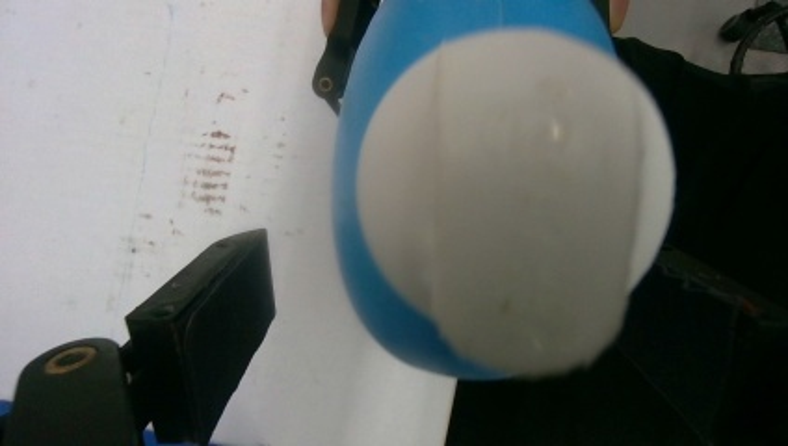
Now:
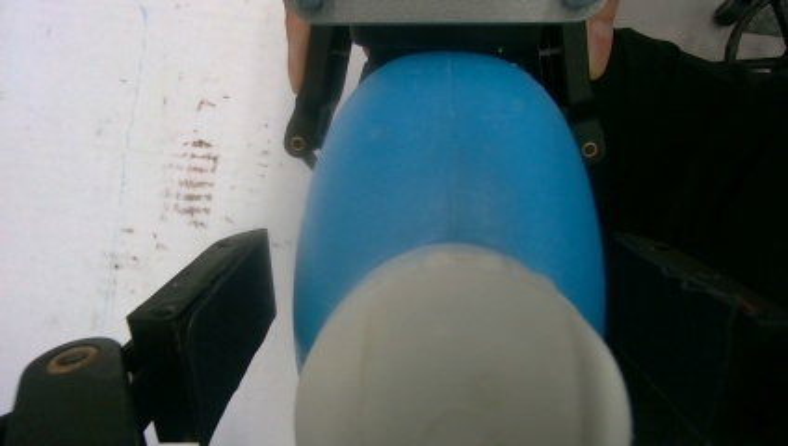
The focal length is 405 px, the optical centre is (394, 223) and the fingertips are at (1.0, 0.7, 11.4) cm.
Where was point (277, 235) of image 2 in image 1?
[288, 224]
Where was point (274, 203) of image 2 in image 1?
[287, 193]
